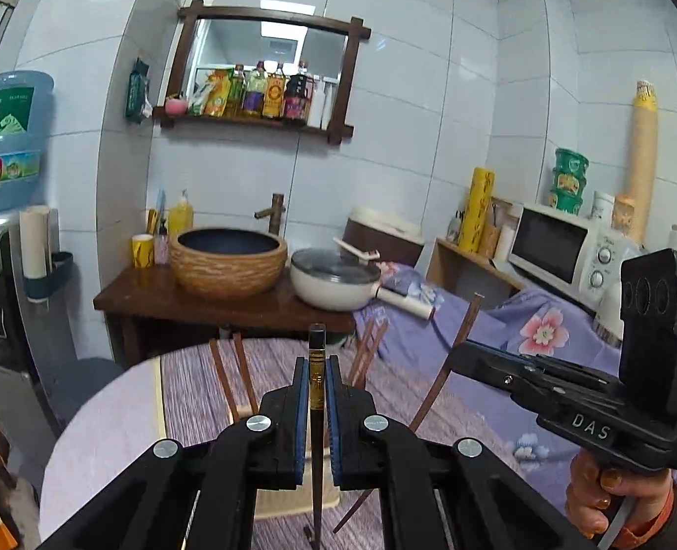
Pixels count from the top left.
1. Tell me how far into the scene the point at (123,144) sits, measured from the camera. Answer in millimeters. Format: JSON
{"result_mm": 720}
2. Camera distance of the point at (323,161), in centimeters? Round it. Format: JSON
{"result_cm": 114}
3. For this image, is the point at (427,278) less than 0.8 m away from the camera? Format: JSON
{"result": false}
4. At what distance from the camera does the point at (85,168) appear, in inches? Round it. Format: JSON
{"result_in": 23}
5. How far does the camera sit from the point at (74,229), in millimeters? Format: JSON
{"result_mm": 633}
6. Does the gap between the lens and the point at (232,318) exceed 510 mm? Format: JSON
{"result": true}
